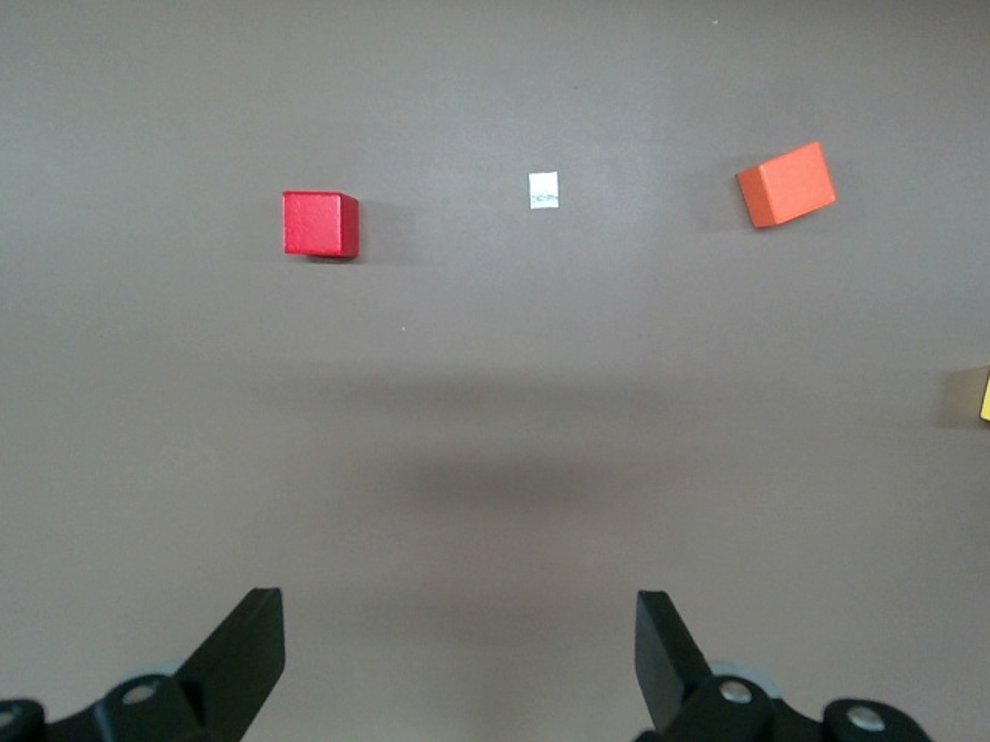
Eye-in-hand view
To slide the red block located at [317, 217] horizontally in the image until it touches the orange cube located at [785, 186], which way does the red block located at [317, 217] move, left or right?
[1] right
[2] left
1
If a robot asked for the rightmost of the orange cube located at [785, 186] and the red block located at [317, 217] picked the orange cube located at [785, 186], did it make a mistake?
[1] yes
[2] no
2
